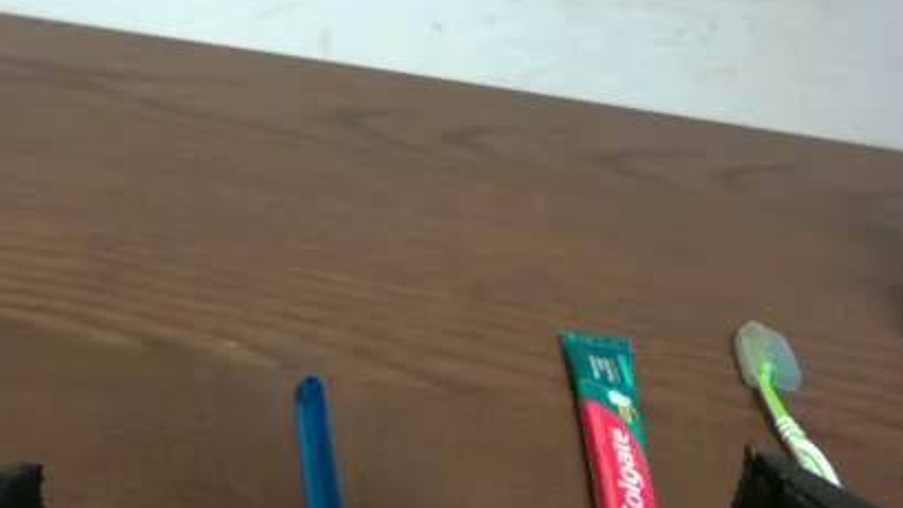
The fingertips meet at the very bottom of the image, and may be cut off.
the green toothbrush offset from fingertips along pointing direction - 21 cm.
lateral correction for the green toothbrush - Right.
the toothpaste tube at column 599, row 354 L-R distance from jaws - 11 cm right.
